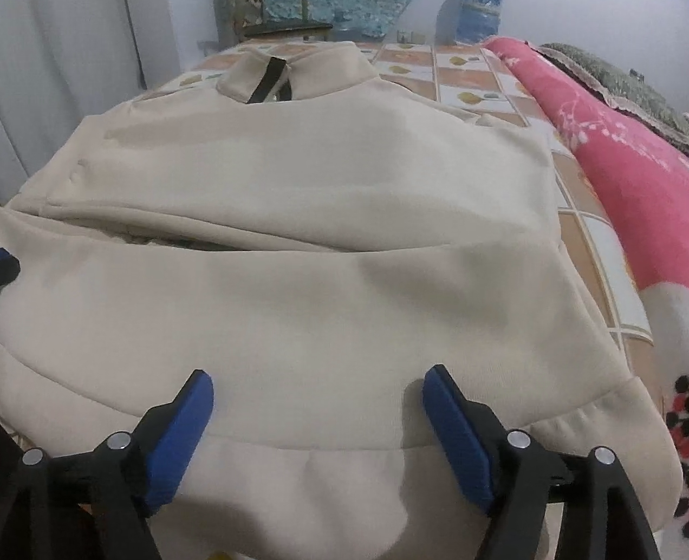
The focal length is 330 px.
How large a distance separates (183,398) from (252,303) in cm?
5.8

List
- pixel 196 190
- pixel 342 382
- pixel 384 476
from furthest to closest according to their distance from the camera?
pixel 196 190 > pixel 342 382 > pixel 384 476

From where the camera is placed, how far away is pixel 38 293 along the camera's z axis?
5.35 inches

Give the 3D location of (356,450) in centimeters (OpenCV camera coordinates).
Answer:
(0.5, 5.7, 10.1)

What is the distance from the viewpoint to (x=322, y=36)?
123.0 centimetres

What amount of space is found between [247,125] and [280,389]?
209 mm

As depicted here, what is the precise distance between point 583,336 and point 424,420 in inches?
3.06

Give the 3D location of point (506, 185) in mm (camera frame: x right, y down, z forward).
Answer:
(101, -58, 183)

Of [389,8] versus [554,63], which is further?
[389,8]

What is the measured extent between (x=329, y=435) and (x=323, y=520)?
0.030 metres

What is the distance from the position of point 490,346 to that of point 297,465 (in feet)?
0.282

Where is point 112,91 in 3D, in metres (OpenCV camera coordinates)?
(-1.147, -0.979, 1.182)

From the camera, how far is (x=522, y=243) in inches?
5.44

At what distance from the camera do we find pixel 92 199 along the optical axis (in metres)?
0.170

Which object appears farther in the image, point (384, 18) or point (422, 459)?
point (384, 18)

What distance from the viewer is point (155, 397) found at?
0.360 feet

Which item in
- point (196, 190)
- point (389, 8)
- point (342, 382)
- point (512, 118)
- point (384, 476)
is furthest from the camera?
point (389, 8)

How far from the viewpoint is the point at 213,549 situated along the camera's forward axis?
82 mm

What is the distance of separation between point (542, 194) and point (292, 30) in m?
1.501

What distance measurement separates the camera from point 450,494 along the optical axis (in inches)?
3.39

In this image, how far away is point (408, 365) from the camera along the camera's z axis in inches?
4.80

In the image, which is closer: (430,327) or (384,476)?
(384,476)

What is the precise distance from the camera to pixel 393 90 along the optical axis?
0.962 ft
